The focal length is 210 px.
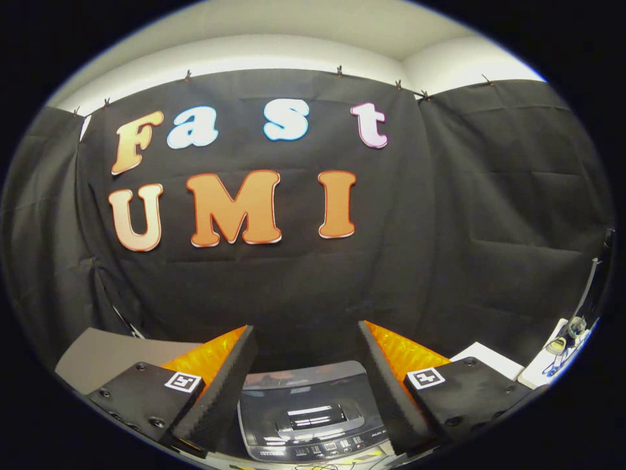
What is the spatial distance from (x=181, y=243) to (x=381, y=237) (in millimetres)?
933

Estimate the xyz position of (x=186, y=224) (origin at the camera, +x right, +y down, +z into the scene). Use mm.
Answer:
(-541, -59, 806)

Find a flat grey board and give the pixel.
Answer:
(105,356)

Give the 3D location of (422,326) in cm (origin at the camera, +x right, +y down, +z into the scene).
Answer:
(66.1, 61.3, 103.9)

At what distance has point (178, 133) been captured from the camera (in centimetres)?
73.7

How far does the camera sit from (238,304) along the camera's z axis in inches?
35.26

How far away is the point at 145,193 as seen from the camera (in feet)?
2.407

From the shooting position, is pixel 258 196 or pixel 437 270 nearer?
pixel 258 196

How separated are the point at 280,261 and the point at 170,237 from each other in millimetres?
515

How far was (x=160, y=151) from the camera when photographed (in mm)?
725

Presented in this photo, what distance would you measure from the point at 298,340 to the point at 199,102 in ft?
4.823

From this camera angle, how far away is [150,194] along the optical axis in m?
0.742

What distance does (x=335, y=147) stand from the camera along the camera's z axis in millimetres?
928

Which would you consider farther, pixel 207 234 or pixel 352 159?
pixel 352 159

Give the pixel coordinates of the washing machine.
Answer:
[311,418]

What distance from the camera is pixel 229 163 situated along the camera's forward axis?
2.697 ft

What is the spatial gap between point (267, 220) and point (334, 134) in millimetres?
570

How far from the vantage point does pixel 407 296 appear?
3.436 feet

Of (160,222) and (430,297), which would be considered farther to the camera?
(430,297)
